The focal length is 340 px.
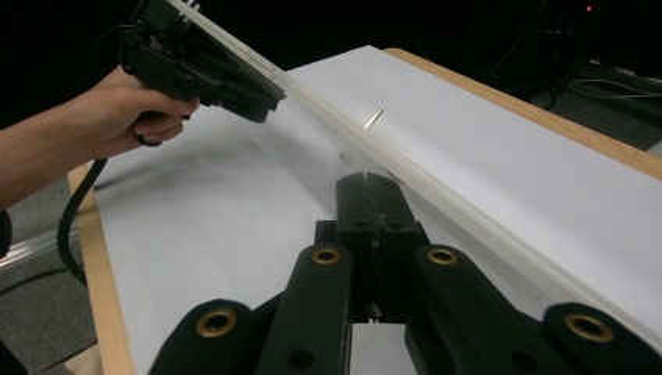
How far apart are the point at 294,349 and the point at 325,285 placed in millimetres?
16

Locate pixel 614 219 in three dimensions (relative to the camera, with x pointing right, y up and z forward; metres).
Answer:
(0.269, -0.031, 0.319)

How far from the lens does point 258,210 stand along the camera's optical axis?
35.0 cm

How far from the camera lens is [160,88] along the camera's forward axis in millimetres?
282

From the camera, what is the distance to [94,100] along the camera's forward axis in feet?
0.960

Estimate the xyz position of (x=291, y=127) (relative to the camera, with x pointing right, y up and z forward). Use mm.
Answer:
(-53, 81, 460)

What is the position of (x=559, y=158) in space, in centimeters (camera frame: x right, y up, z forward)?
(26.3, 3.3, 38.6)

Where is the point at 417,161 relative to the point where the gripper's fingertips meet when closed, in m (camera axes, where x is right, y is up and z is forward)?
(0.093, 0.036, 0.283)

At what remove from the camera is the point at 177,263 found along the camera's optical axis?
1.003 ft

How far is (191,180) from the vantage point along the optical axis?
1.275 ft

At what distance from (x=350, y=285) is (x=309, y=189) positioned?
306mm

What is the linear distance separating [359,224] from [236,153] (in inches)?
14.34

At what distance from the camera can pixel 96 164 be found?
343 mm

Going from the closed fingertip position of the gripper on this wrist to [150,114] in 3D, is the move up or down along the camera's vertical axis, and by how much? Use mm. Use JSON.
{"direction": "up", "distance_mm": 75}

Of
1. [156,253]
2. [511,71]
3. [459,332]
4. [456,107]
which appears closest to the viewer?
[459,332]

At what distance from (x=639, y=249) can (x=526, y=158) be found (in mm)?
136

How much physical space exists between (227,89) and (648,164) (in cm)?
47.7

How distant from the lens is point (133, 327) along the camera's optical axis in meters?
0.264

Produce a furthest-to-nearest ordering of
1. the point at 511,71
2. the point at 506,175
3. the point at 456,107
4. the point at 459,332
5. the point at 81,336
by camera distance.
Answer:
the point at 511,71, the point at 81,336, the point at 456,107, the point at 506,175, the point at 459,332

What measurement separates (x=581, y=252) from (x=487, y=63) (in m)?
1.364

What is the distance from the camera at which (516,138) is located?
41.8 cm

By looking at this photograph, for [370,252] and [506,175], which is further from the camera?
[506,175]

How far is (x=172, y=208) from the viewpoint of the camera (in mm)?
356

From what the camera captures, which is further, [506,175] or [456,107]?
[456,107]

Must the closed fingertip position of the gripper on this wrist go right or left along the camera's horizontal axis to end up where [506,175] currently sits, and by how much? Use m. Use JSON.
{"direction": "right", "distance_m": 0.184}

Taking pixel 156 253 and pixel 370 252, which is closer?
pixel 370 252

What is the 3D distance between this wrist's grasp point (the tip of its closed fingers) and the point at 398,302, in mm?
38
